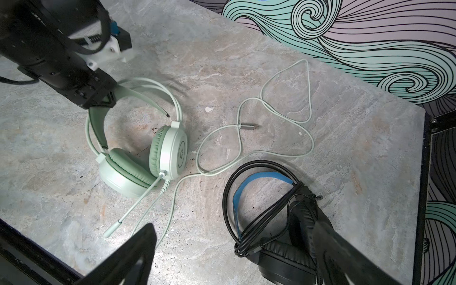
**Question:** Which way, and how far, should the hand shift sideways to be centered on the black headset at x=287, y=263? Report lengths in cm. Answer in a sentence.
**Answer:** Measured left/right from the fingertips, the black headset at x=287, y=263 sits 8.2 cm to the right.

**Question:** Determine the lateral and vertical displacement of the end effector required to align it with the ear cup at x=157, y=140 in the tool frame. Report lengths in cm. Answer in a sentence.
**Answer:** The sideways and vertical offset from the gripper's axis to the ear cup at x=157, y=140 is 13.6 cm to the left and 4.4 cm down.

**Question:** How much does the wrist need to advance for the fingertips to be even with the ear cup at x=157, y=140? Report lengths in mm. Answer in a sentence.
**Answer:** In the gripper's forward direction, the gap from the tips to the ear cup at x=157, y=140 measures 199 mm.

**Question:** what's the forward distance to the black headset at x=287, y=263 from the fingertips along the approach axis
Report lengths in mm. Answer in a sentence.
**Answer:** In the pointing direction, the distance still to close between the jaws and the black headset at x=287, y=263 is 76 mm.

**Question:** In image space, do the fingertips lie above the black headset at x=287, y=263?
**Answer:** Yes.

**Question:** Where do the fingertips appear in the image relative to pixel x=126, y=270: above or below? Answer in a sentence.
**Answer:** The fingertips appear above pixel x=126, y=270 in the image.

